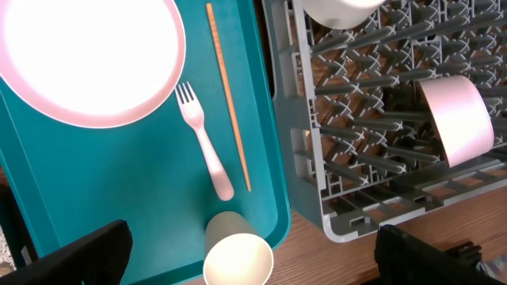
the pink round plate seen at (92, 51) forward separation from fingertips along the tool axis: 22.3 centimeters
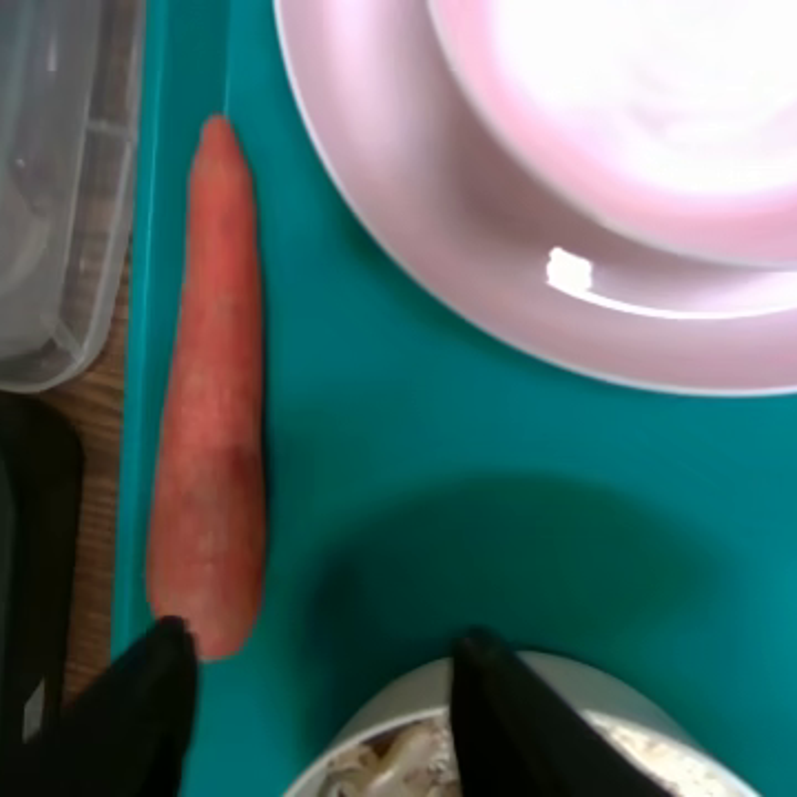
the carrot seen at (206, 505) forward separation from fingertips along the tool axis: 6.7 centimeters
